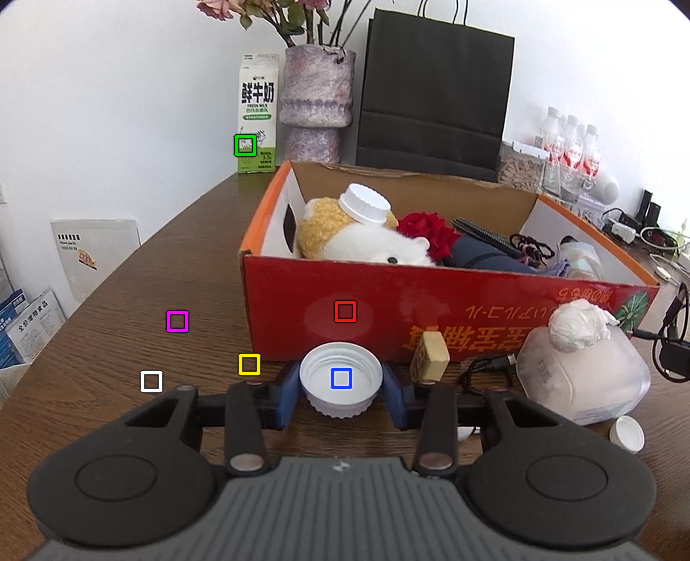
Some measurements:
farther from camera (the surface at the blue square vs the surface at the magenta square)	surface at the magenta square
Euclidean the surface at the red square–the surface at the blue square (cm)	3.5
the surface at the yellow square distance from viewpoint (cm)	18.5
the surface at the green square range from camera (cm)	53.4
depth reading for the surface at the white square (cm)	16.3
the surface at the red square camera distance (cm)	16.3
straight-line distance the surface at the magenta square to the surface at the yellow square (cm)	7.0
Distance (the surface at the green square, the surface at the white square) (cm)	49.3
